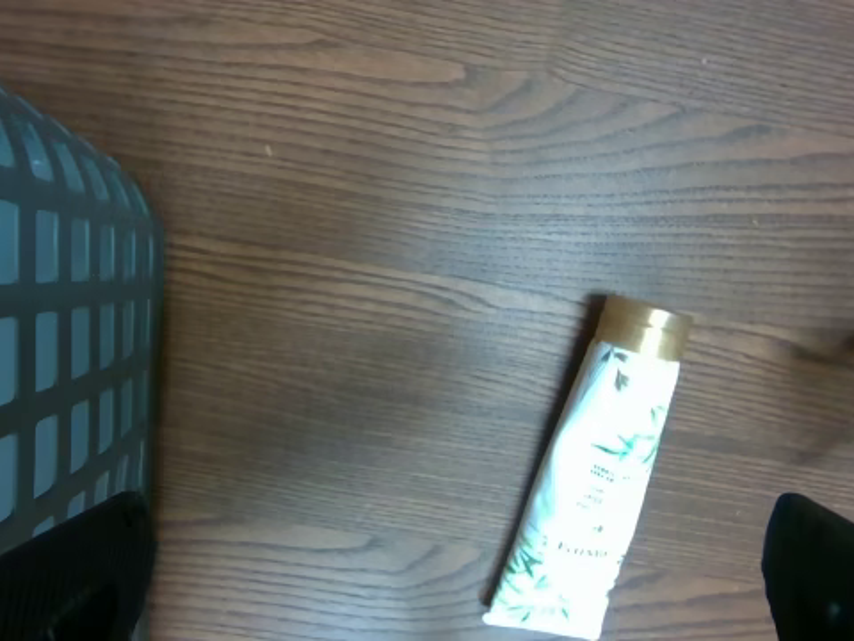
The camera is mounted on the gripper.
how far do the fingers have to go forward to get to the grey plastic basket at <24, 241> Answer: 0.100 m.
In the photo, does the grey plastic basket at <24, 241> appear to the left of the hand? (Y/N) Answer: Y.
Along the hand's up/down axis, how far is the grey plastic basket at <24, 241> from the gripper's pointing line? Answer: 0.016 m up.
